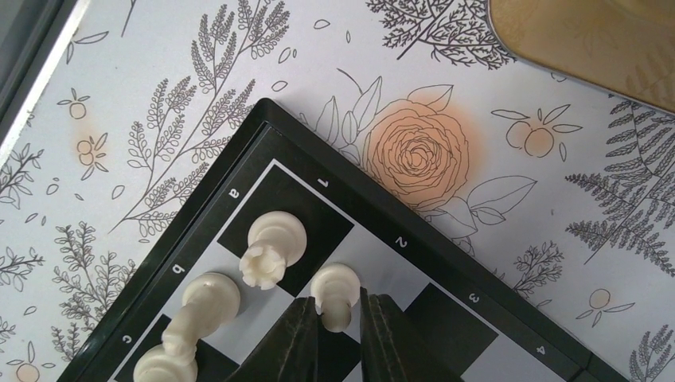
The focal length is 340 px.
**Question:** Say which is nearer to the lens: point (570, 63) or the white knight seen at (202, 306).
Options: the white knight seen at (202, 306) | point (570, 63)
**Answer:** the white knight seen at (202, 306)

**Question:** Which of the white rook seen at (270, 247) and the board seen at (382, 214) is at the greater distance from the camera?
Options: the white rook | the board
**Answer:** the board

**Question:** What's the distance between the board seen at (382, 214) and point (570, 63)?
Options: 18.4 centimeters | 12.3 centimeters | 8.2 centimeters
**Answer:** 8.2 centimeters

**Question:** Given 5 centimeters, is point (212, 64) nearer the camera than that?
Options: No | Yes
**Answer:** No

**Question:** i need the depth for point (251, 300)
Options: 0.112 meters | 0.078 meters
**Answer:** 0.112 meters

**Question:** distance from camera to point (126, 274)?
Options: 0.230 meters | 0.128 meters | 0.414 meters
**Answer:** 0.128 meters

